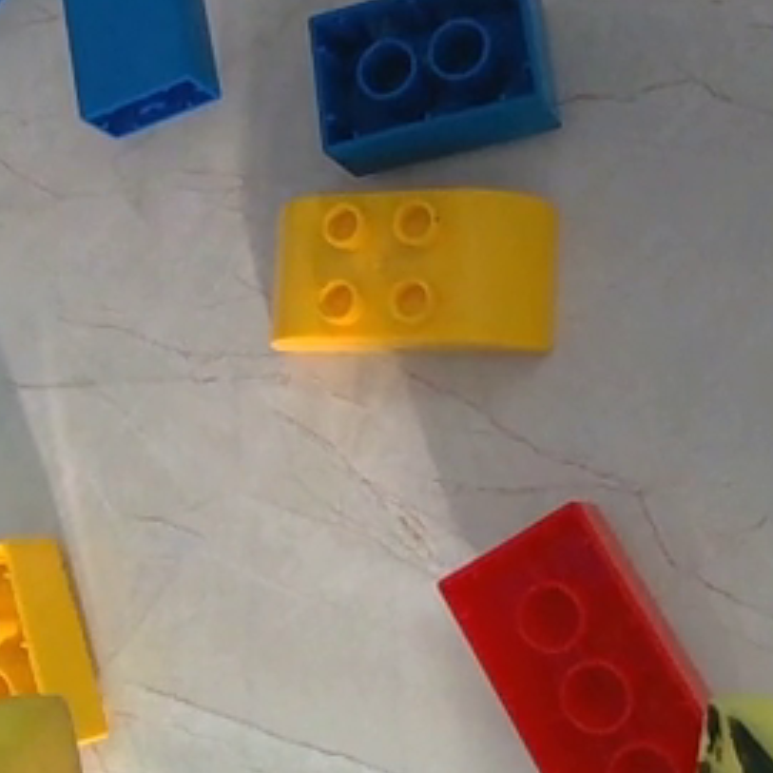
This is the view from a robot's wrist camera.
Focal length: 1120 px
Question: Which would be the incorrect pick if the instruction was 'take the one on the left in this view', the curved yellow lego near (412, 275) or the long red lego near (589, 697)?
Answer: The long red lego.

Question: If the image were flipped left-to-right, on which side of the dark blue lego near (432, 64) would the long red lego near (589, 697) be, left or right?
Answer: Left.

